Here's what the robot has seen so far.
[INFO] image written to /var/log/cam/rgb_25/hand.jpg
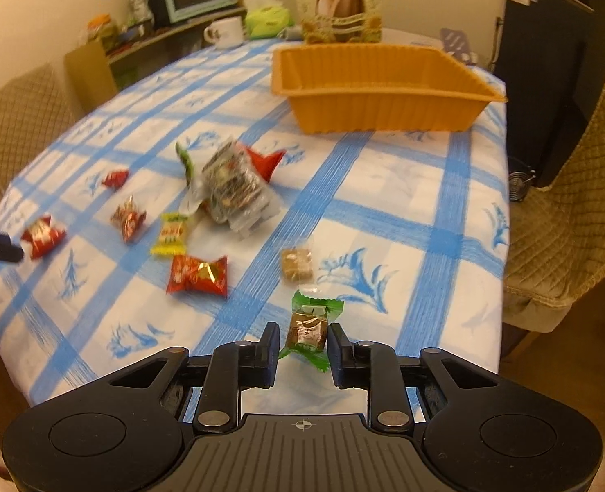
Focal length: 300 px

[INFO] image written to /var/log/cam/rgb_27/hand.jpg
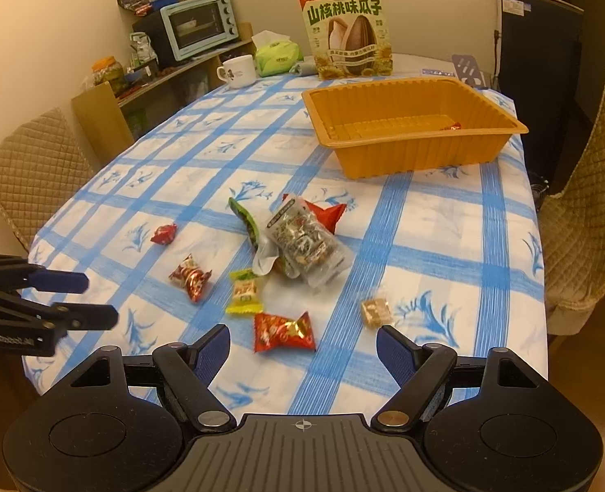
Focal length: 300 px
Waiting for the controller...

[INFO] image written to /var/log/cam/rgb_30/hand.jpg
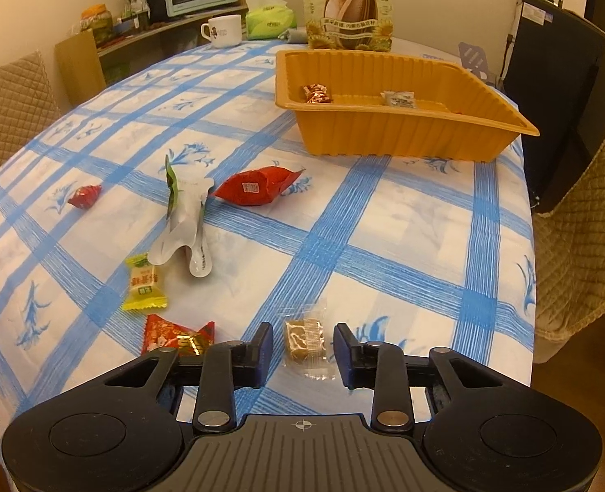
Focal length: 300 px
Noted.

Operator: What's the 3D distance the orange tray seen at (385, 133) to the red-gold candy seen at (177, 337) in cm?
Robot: Roughly 24.2 centimetres in a straight line.
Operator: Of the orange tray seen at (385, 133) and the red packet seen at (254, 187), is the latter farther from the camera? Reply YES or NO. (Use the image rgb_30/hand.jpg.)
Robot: NO
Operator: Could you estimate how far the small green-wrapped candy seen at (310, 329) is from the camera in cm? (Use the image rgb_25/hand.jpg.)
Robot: The small green-wrapped candy seen at (310, 329) sits about 13.8 centimetres away.
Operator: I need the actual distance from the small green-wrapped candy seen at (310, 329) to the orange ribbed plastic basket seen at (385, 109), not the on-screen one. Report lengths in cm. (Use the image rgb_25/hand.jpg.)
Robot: About 27.3 centimetres.
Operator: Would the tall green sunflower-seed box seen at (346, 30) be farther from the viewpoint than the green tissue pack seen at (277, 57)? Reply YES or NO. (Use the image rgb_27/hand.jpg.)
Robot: NO
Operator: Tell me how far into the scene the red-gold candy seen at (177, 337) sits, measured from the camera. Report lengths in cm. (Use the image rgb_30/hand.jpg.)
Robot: Estimated at 15.4 centimetres.
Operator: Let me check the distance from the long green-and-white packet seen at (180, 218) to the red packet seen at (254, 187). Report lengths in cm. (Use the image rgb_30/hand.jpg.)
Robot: Approximately 6.2 centimetres.
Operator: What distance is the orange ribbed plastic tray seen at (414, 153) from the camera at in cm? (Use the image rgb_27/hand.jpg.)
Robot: Its depth is about 33.5 centimetres.
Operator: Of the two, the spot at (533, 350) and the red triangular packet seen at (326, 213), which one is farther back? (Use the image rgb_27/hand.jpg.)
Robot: The red triangular packet seen at (326, 213).
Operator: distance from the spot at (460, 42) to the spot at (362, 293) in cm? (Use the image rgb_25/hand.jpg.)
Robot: 56.0 centimetres
